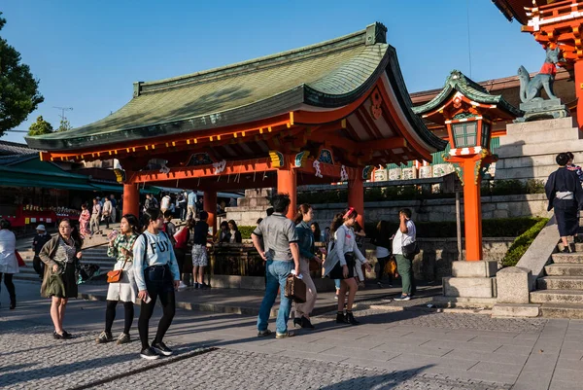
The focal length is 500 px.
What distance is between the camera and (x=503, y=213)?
47.4 feet

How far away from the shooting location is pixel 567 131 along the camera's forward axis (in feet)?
48.0

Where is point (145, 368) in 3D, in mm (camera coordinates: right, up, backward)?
(-1581, -1870, -5426)

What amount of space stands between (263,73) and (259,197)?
246 inches

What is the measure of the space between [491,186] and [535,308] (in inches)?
305

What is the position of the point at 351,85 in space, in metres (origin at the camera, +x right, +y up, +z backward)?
(1.30, 2.38, -10.88)

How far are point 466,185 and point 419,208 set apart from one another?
589cm

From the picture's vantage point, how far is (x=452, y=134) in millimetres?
9945

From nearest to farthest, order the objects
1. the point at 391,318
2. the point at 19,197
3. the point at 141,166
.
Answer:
the point at 391,318 → the point at 141,166 → the point at 19,197

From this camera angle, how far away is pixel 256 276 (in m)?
12.3

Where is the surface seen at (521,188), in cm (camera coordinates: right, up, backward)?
(662, 20, -1446)

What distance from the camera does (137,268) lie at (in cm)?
588

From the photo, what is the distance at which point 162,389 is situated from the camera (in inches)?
185

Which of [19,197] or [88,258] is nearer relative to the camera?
[88,258]

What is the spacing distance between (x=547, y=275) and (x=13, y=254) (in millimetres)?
10284

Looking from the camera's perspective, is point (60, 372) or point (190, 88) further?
point (190, 88)

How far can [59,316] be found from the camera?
23.6 ft

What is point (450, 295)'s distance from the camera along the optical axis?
30.9 ft

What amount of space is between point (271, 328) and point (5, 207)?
22447 mm

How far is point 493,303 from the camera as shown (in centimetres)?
884

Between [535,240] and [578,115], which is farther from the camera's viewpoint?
[578,115]

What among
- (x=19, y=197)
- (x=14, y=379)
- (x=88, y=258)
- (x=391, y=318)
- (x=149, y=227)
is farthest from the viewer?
(x=19, y=197)

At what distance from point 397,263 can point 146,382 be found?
623 cm
